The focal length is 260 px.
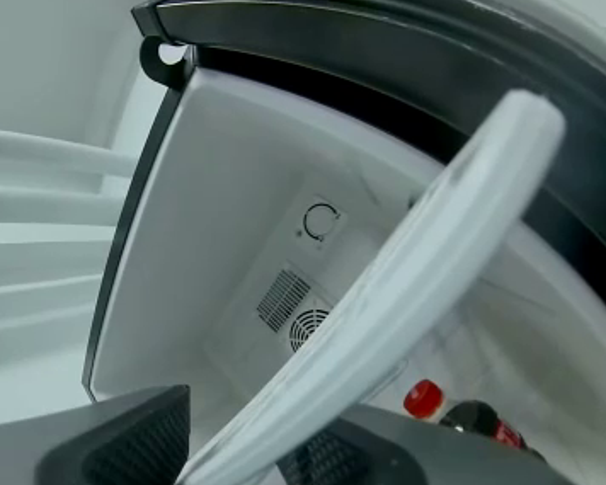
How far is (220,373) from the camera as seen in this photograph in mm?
372

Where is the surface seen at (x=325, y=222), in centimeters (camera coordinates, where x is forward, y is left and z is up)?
(32.5, -2.9, 2.5)

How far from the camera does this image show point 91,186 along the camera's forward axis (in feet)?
4.147

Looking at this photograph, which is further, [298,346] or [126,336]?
[298,346]

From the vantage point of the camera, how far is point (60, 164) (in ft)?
1.959

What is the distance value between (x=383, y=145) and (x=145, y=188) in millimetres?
158

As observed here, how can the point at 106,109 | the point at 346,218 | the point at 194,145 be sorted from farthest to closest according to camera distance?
the point at 106,109 > the point at 346,218 > the point at 194,145

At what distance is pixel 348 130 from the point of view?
0.368 feet

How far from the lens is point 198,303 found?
11.74 inches

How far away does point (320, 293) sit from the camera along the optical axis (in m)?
0.325

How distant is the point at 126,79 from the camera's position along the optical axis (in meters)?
1.249

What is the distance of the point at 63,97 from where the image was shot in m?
1.198

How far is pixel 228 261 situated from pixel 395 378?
0.248 m

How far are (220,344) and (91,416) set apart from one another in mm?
370

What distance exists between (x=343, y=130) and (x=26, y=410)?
86.7 cm

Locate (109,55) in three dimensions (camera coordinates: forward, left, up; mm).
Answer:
(1323, 1301, 1447)

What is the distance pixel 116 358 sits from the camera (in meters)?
0.223

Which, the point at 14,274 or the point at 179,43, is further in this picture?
the point at 14,274

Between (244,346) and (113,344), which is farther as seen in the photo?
(244,346)

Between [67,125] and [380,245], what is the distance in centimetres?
224.4

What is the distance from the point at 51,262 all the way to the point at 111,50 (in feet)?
5.492

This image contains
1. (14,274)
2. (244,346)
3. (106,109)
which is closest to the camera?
(244,346)

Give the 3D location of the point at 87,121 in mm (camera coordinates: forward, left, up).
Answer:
(1439, 1574, 997)
